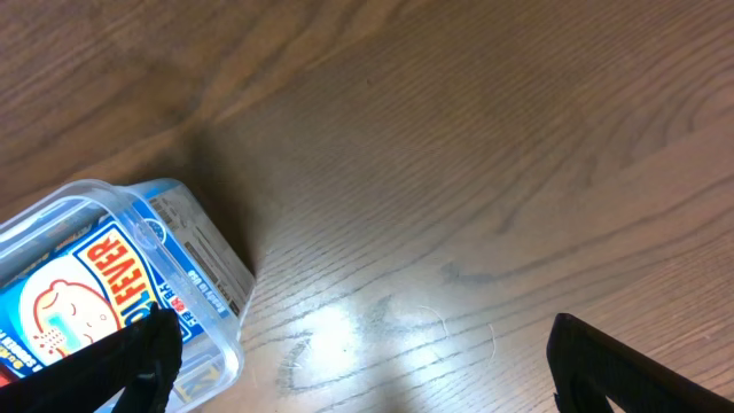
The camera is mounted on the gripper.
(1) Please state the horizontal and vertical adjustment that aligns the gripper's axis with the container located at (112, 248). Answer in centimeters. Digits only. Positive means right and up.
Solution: -15.5, -4.7
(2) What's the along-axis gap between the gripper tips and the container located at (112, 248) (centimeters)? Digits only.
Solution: 12.2
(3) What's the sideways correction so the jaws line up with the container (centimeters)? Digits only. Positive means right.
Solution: -15.5
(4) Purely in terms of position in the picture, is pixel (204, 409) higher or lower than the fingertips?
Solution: lower
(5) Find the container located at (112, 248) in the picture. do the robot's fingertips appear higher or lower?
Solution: lower
